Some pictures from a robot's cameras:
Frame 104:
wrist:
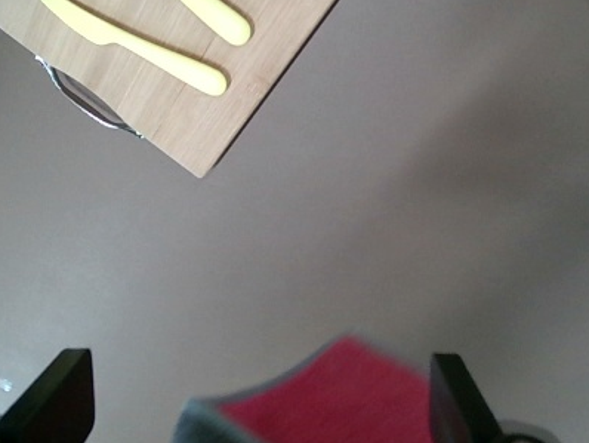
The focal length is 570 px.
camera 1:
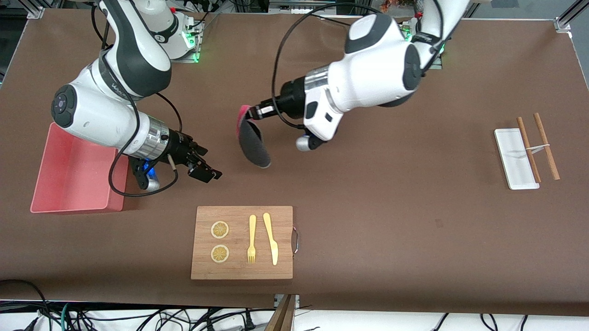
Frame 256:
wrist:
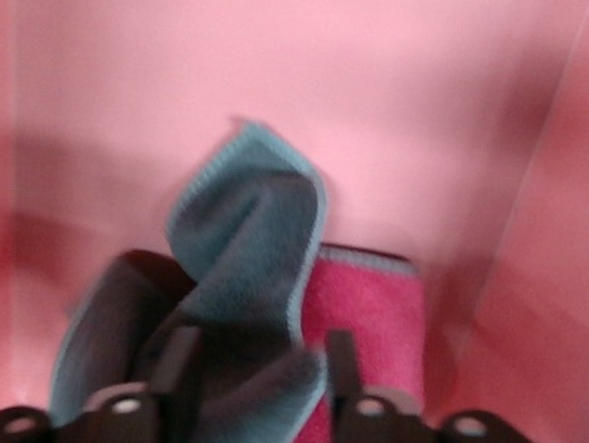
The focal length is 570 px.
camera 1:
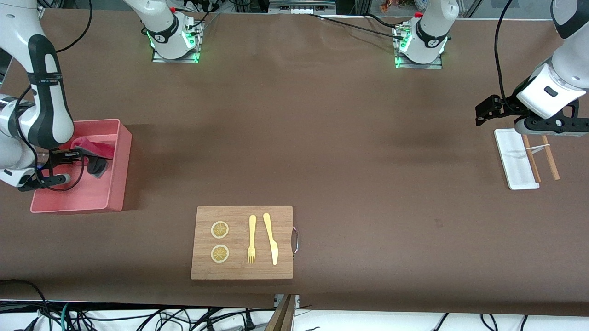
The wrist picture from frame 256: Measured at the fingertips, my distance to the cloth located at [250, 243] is 5 centimetres.
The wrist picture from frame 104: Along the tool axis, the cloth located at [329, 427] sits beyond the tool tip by 4 centimetres.
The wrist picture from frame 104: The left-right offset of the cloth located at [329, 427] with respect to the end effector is 2 centimetres right.
